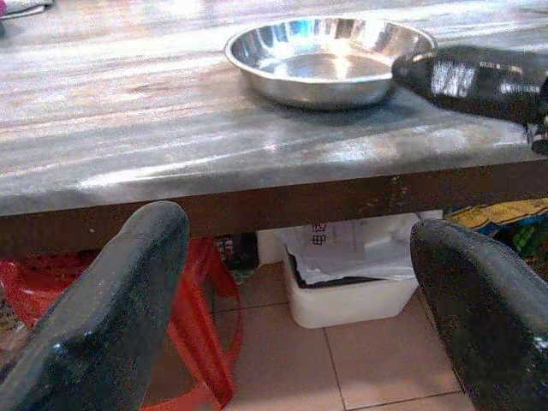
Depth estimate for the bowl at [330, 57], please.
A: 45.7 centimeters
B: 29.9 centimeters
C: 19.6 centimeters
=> B
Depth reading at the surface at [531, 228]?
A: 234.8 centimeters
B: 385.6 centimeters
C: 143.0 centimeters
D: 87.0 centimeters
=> D
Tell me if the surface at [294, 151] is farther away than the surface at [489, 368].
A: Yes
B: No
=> A
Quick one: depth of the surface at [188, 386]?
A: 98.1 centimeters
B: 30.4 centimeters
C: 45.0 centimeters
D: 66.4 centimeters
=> D
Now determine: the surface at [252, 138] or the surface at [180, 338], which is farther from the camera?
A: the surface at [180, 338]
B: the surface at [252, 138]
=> A
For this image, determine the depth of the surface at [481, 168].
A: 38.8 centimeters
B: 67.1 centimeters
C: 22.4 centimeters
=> C
